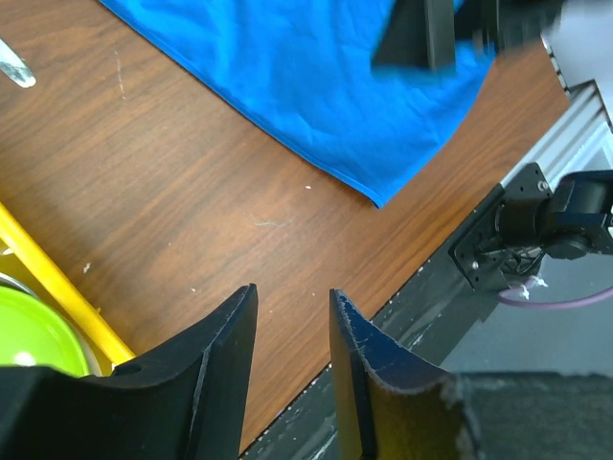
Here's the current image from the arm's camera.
Question: Find the distance between the spot at <272, 112> and the camera. Use a full sentence.
Answer: The spot at <272, 112> sits 37.2 cm from the camera.

Question: camera to the spot at <200, 443> distance pls
Use a full sentence.
Answer: The image puts the spot at <200, 443> at a depth of 7.1 cm.

Question: distance between the spot at <272, 112> and the spot at <12, 203>? Use a full sentence.
Answer: The Euclidean distance from the spot at <272, 112> to the spot at <12, 203> measures 23.2 cm.

Question: I want to know how far the spot at <330, 24> is from the camera. Use a full sentence.
Answer: The range from the camera to the spot at <330, 24> is 39.7 cm.

Question: Estimate the camera's range to the spot at <485, 348>. Use a full sentence.
Answer: In this image, the depth of the spot at <485, 348> is roughly 49.3 cm.

Question: Identify the one closer to the camera: the spot at <12, 203> or the spot at <527, 276>. Use a full sentence.
Answer: In the comparison between the spot at <12, 203> and the spot at <527, 276>, the closer to the camera is the spot at <12, 203>.

